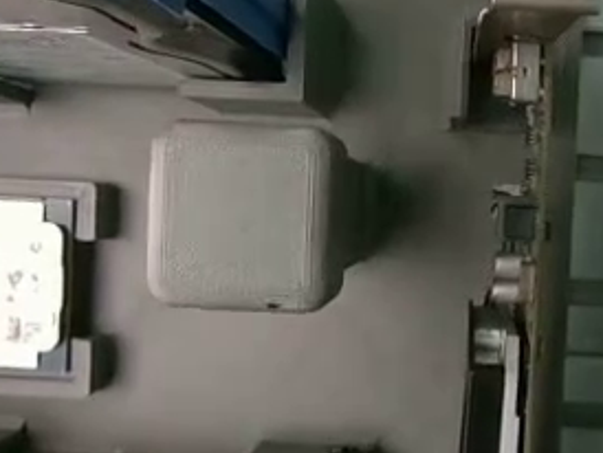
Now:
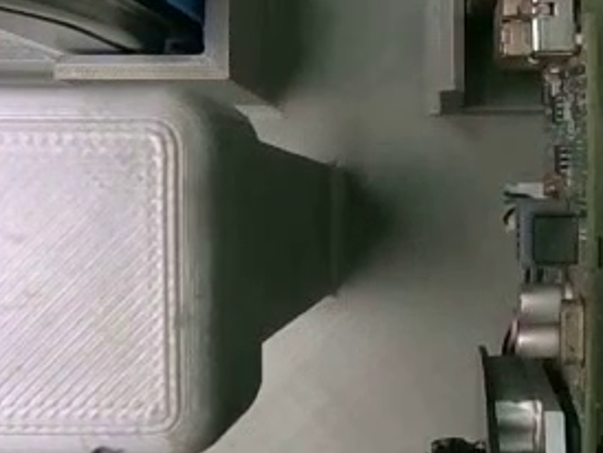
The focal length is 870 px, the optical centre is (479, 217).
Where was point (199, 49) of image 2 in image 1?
[281, 78]
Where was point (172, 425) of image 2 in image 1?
[306, 291]
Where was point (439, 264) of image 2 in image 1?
[444, 242]
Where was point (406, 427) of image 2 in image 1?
[413, 364]
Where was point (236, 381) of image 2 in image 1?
[333, 276]
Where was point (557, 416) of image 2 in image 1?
[515, 339]
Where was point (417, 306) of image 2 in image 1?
[426, 273]
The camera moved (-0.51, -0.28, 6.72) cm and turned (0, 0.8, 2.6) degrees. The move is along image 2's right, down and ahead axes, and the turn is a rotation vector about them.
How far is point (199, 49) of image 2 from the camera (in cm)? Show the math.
Same point in image 1: (281, 78)
Lens distortion: small
With the camera's turn undone = (281, 78) rotated by (0, -0.8, -2.6) degrees = (262, 87)
Parallax in x = 262 - 199 = 63 px
Pixels from centre = 262 - 479 = -217 px
Depth = (focal length * move right - pixels from centre * move ahead) / parallax = (870 * (-0.51) - (-217) * 6.72) / 63 = (-443.7 - (-1458.24)) / 63 = 1014.54 / 63 = 16.1 cm
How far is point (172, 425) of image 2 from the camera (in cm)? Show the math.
Same point in image 1: (306, 291)
Lens distortion: small
With the camera's turn undone = (306, 291) rotated by (0, -0.8, -2.6) degrees = (297, 299)
Parallax in y = 299 - 425 = -126 px
Pixels from centre = 299 - 217 = 82 px
Depth = (focal length * move down - pixels from centre * move ahead) / parallax = (870 * (-0.28) - 82 * 6.72) / (-126) = (-243.6 - 551.04) / (-126) = -794.64 / (-126) = 6.3 cm
